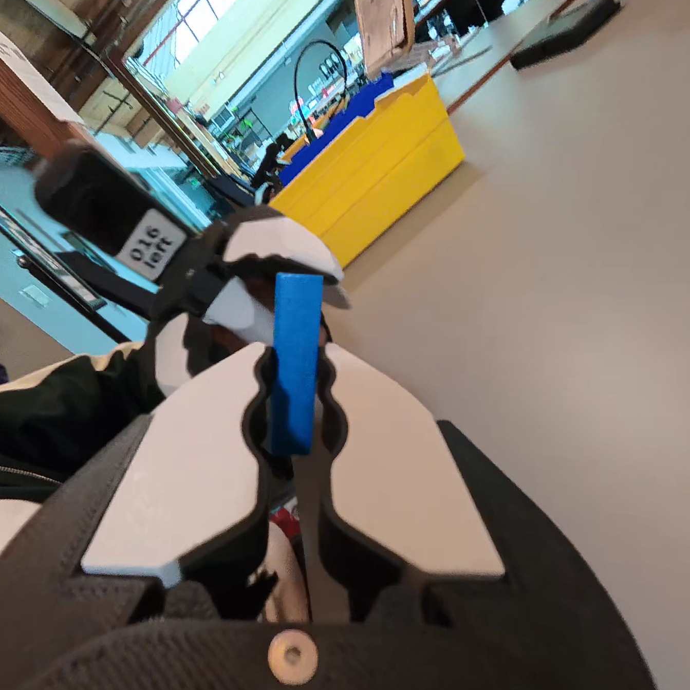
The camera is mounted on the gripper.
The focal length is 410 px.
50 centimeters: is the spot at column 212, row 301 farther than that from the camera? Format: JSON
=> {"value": false}
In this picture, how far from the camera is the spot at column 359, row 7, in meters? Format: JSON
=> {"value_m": 1.256}
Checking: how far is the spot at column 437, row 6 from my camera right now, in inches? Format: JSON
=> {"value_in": 147.4}
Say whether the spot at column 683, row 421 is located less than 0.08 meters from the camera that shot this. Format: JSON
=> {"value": false}
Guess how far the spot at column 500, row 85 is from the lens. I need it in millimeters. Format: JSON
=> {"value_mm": 661}
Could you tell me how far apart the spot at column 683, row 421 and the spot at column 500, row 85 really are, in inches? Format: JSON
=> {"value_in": 25.4}
